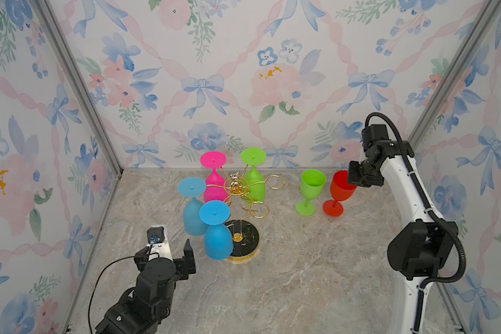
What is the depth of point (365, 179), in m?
0.844
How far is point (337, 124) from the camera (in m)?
1.103
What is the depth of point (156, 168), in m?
1.262
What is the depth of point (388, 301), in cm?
88.9
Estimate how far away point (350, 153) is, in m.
1.213
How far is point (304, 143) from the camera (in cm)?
117.1
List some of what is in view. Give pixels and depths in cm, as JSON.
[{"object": "pink wine glass", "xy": [216, 188], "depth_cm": 77.5}, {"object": "teal blue wine glass", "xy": [193, 188], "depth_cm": 77.3}]
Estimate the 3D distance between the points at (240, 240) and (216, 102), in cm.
49.0
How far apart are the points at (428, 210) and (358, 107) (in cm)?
58.3
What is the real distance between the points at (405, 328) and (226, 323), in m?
0.461
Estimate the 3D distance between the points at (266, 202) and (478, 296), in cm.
70.7
